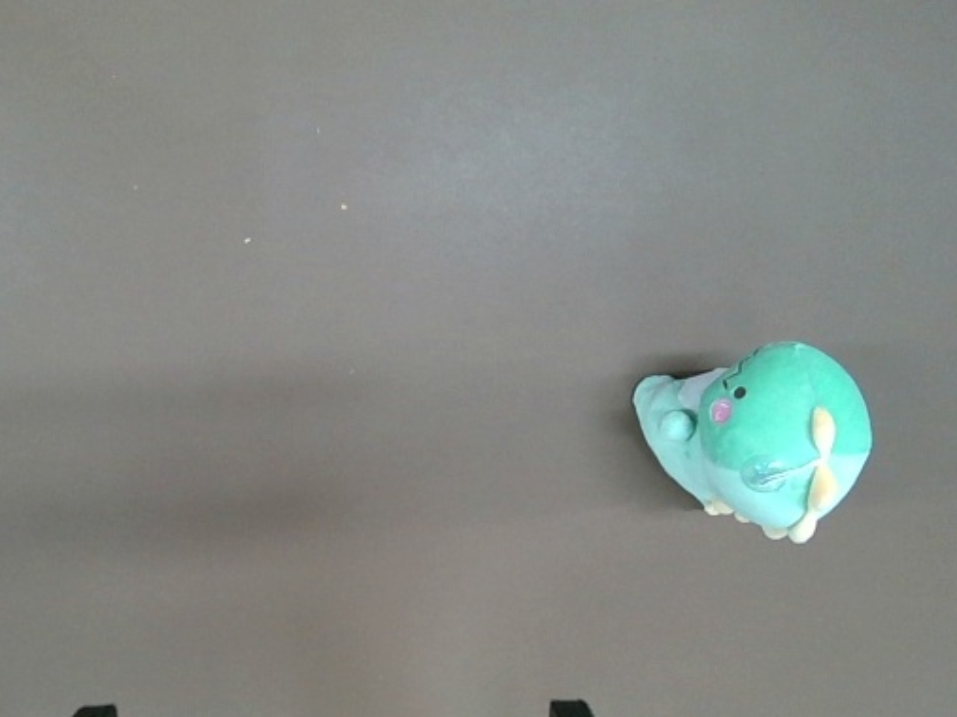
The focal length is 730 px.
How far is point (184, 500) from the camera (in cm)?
65.8
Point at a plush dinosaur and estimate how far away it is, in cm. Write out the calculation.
Position in the image: (763, 436)
Endpoints: (738, 362), (785, 537)
Size in pixels = sqrt((785 - 738)^2 + (537 - 362)^2) = 181 px
Actual size ≈ 12.3 cm
Depth = focal length * actual size / size in pixels = 730 * 12.3 / 181 = 49.6 cm
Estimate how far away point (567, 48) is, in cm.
55.9
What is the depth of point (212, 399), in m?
0.63
